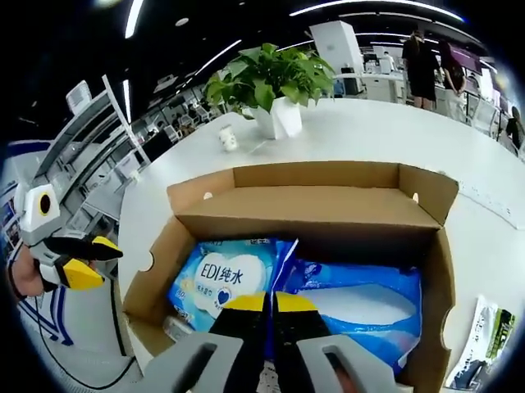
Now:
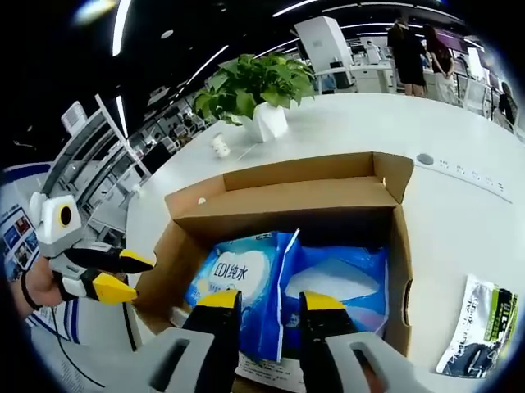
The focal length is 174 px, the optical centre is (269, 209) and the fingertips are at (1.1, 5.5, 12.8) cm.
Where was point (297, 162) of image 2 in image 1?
[318, 164]
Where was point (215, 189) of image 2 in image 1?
[223, 184]
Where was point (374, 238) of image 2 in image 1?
[406, 258]
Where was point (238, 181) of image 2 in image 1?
[249, 178]
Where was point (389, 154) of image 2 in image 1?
[424, 168]
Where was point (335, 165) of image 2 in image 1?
[360, 173]
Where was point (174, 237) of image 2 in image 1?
[175, 235]
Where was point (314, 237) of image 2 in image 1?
[333, 251]
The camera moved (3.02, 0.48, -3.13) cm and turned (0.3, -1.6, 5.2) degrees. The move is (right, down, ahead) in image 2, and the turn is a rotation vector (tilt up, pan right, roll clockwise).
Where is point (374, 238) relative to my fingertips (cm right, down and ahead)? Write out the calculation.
Same point in image 1: (406, 258)
Lens distortion: too large to triangulate
Depth by eye ~ 13.5 cm
Right of the camera ~ 9.5 cm
Down from the camera ~ 2.6 cm
Offset = (right, down, depth) - fingertips = (9.5, 2.6, 13.5) - (1.1, 5.5, 12.8) = (8.4, -2.9, 0.7) cm
If I closed now, would that point be between the fingertips? no
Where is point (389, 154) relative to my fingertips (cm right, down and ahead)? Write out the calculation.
Same point in image 1: (424, 168)
Lens distortion: too large to triangulate
Depth by eye ~ 15.2 cm
Right of the camera ~ 13.3 cm
Down from the camera ~ -6.2 cm
Offset = (right, down, depth) - fingertips = (13.3, -6.2, 15.2) - (1.1, 5.5, 12.8) = (12.2, -11.7, 2.4) cm
If I closed now, would that point be between the fingertips? no
